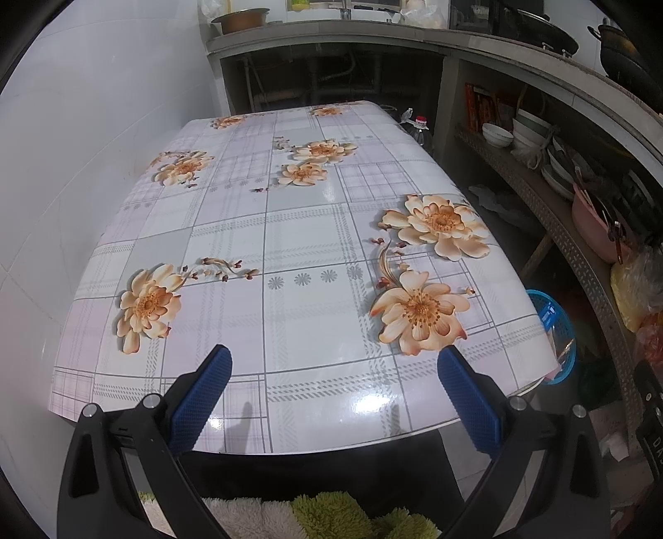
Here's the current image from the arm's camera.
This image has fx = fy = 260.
Say which is nearer to the lens: the point at (176, 206) or the point at (466, 413).
The point at (466, 413).
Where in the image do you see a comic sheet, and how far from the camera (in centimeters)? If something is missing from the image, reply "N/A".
N/A
